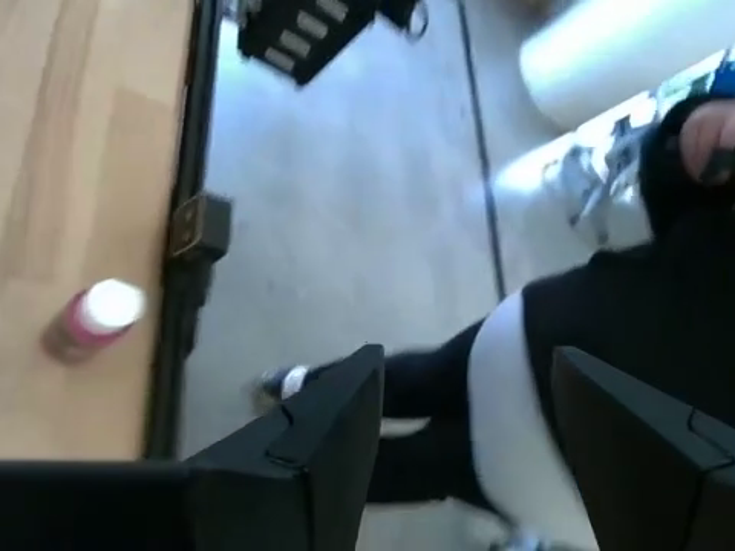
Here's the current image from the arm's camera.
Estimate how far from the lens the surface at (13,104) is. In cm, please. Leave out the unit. 37.7
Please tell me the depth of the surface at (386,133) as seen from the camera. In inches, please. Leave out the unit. 81.5
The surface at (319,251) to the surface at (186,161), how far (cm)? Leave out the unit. 118.2
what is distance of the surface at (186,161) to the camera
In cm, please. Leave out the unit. 44.7
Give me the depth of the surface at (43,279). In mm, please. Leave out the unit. 355
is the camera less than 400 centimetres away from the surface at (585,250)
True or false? true
